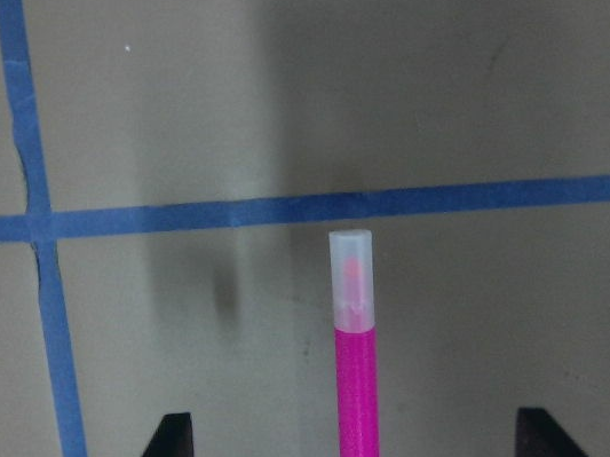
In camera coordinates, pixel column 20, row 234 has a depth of 19.7 centimetres.
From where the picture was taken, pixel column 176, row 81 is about 18.9 centimetres away.
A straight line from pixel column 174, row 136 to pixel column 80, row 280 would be 6.5 centimetres long.
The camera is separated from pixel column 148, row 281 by 20.0 centimetres.
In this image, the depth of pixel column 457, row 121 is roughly 19.2 centimetres.
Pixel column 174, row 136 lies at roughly 19.2 centimetres from the camera.
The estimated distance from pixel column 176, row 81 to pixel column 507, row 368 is 16.5 centimetres.
